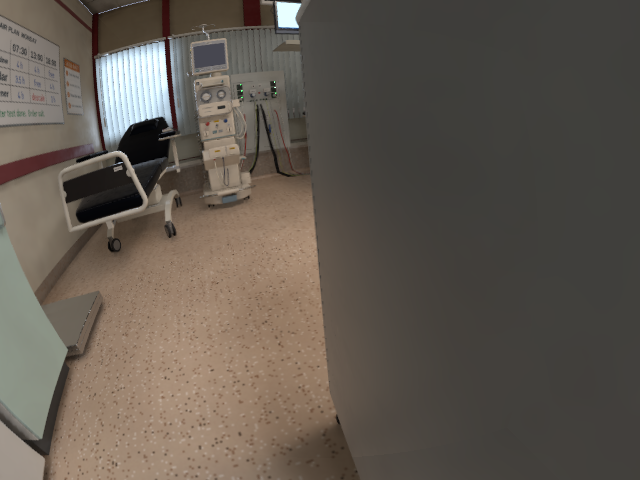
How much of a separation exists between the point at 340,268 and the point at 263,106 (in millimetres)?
3245

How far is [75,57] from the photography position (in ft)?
5.575

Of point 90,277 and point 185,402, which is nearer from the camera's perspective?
point 185,402

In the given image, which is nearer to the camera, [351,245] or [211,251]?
[351,245]

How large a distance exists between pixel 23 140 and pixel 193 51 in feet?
5.401

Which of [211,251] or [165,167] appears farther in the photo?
[165,167]

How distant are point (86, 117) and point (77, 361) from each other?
2.895m

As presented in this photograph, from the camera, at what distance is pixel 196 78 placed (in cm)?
285.4

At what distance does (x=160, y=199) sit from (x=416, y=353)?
8.205 ft

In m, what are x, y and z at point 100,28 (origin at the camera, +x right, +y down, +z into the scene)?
(-2.865, -2.760, 2.032)

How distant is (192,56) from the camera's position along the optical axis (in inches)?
77.03

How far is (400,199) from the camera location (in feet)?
0.494

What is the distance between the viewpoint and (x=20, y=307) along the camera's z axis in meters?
0.511

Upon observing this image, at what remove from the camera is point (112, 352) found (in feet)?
2.885

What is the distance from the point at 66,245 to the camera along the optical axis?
5.394ft

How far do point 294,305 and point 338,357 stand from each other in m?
0.754

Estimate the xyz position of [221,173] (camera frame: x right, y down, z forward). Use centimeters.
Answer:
(-94.7, -64.0, 250.4)

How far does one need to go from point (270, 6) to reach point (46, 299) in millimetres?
4175

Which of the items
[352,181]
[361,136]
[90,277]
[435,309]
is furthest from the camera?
[90,277]

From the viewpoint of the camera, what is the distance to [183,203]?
2.812 m

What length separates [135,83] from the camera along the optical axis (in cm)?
253.0

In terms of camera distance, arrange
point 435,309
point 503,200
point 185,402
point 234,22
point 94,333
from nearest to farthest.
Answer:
point 503,200
point 435,309
point 185,402
point 94,333
point 234,22

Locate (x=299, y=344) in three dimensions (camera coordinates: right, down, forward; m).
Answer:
(-0.074, 0.378, 0.954)
